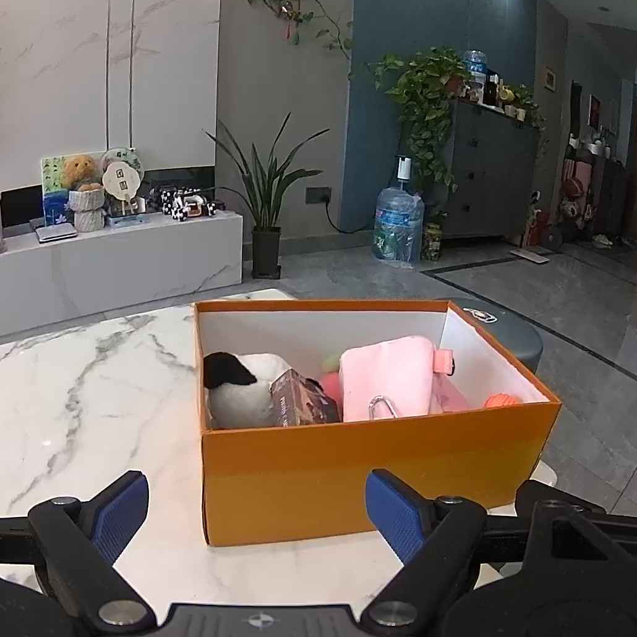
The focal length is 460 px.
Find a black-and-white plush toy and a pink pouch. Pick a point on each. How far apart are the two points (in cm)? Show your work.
Black-and-white plush toy: pixel (238, 381), depth ≈ 38.4 cm
Pink pouch: pixel (396, 370), depth ≈ 38.0 cm
Offset in the image plane ≈ 13.4 cm
Depth offset = 38.4 − 38.0 = 0.4 cm
Distance = √(offset in the image plane² + depth offset²) = √(13.4² + 0.4²) = 13.4 cm
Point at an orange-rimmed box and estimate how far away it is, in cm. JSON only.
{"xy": [273, 484], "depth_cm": 31.5}
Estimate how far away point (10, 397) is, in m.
0.51
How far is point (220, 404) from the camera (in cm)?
39.2
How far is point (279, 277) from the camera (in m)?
2.09
